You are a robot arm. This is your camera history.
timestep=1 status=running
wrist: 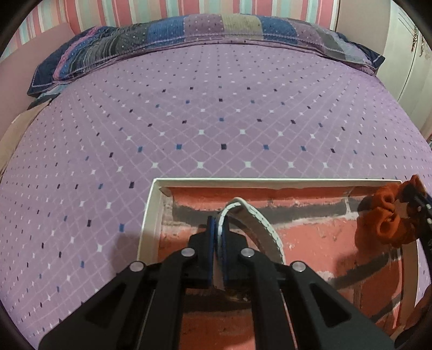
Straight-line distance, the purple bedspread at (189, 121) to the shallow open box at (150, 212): 147 millimetres.
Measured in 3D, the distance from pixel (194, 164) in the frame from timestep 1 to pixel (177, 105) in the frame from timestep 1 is 127 millimetres.
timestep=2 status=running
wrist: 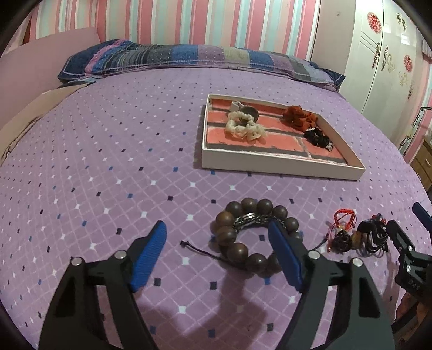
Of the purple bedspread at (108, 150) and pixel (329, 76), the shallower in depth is the purple bedspread at (108, 150).
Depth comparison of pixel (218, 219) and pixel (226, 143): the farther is pixel (226, 143).
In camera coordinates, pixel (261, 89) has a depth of 582 millimetres.
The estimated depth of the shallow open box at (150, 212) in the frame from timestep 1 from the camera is 126 millimetres.
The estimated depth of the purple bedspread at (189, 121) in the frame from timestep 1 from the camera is 225 millimetres.
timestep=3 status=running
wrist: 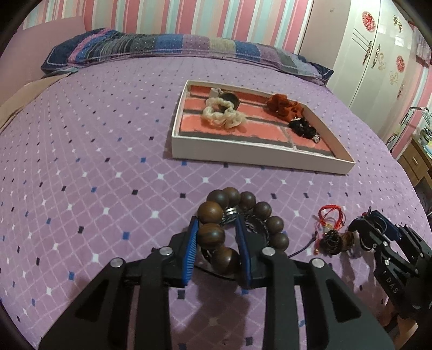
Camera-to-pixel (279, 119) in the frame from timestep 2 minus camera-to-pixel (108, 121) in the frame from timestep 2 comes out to 62 millimetres.
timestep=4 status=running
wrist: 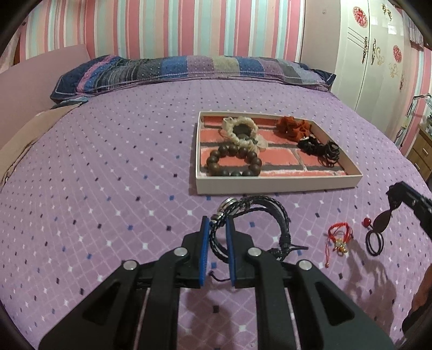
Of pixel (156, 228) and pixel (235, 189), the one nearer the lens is pixel (156, 228).
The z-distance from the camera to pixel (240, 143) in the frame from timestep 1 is 199 millimetres.
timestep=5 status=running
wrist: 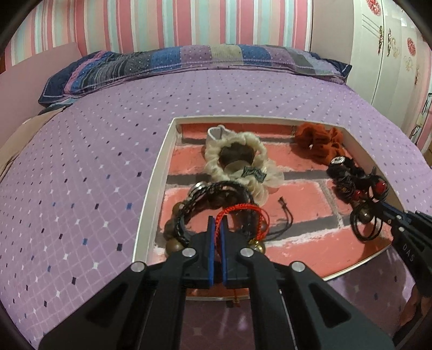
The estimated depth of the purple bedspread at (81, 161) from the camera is 237 millimetres.
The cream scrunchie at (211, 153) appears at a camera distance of 168 millimetres.
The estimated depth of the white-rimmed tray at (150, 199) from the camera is 148 millimetres.
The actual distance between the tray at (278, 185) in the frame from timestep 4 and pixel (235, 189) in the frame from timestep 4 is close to 64 millimetres.
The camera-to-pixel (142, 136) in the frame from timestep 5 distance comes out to 273 millimetres.
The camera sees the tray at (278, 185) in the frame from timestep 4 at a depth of 237 millimetres.
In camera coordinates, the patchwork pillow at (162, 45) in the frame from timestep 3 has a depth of 715 millimetres.
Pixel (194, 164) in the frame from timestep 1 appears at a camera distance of 184 millimetres.
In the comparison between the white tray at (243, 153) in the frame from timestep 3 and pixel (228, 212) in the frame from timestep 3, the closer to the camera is pixel (228, 212) in the frame from timestep 3.
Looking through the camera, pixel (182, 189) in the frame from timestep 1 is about 146 millimetres away.
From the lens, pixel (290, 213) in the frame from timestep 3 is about 179 millimetres away.
